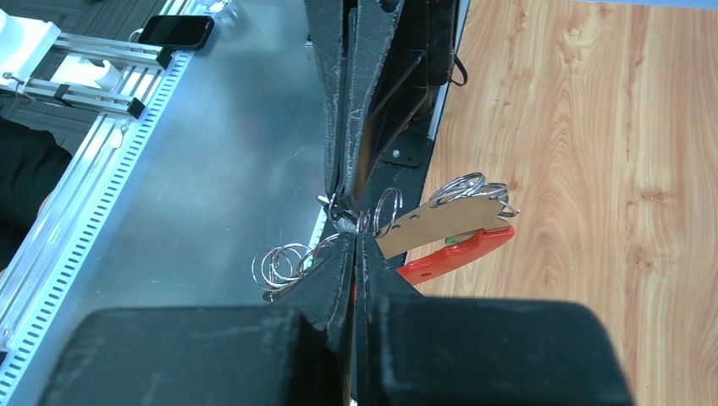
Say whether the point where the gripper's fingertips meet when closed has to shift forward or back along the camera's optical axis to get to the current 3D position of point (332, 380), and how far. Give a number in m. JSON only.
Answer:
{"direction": "back", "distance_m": 0.092}

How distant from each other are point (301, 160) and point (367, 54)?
42.6cm

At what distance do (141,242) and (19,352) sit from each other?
21.9 centimetres

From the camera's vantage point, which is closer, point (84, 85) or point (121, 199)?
point (121, 199)

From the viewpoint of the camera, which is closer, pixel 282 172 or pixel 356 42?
pixel 356 42

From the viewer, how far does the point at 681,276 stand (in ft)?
1.37

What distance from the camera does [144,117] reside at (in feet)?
2.08

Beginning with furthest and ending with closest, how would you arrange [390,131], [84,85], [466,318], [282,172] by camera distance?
[84,85], [282,172], [390,131], [466,318]

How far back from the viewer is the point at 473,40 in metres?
0.59

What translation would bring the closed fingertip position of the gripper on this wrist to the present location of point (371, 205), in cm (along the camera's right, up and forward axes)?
(2.8, 1.2, 35.8)

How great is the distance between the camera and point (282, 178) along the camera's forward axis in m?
0.55

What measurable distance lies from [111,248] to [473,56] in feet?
2.10

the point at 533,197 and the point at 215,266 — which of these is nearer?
the point at 533,197

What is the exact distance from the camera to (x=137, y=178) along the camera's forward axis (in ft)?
1.94

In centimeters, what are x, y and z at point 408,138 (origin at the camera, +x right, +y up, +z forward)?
(7.8, 9.1, 53.0)

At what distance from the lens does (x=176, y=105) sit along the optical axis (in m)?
0.63

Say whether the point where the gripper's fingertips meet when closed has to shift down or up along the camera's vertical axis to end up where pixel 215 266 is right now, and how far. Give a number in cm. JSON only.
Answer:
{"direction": "down", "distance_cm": 7.4}

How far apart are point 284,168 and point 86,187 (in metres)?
0.34

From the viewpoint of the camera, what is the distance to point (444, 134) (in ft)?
1.75

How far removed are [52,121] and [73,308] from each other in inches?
54.16

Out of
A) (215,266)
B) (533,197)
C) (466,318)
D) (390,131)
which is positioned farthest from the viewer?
(215,266)

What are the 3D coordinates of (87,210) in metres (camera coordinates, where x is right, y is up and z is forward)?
(-0.433, -0.015, 0.582)

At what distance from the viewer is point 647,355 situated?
0.40 meters

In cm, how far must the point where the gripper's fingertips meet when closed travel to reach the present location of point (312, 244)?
35.8

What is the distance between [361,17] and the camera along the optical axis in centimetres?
13.4

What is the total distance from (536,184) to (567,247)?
90 mm

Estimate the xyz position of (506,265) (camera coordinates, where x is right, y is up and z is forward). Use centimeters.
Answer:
(19.0, -8.1, 45.3)
